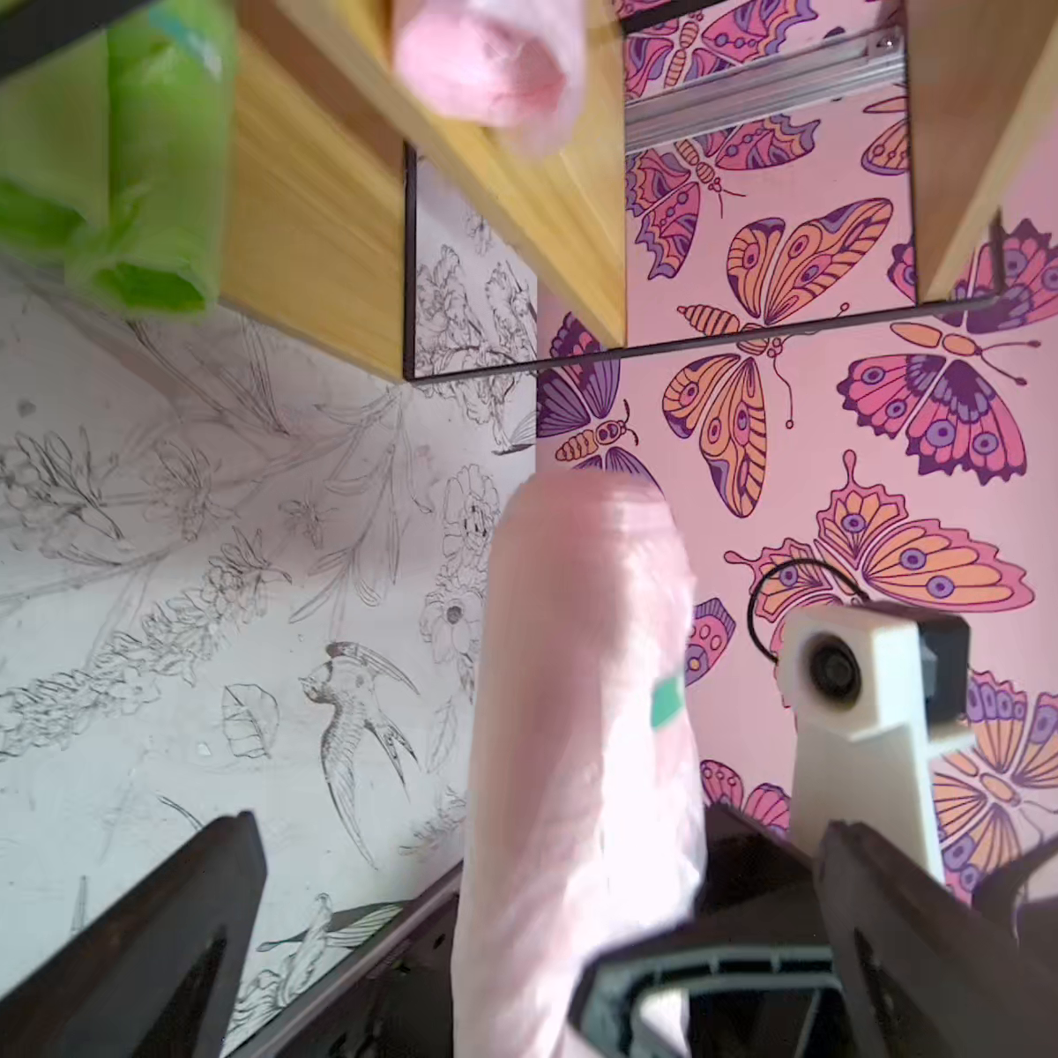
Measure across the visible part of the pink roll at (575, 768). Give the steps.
True size ≈ 5.1 cm
Opposite edges: (471, 759), (698, 780)
Size in the image = √((698 - 471)² + (780 - 759)²) = 228 px
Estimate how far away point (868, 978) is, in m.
0.08
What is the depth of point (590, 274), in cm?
31.0
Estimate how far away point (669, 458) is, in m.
0.67
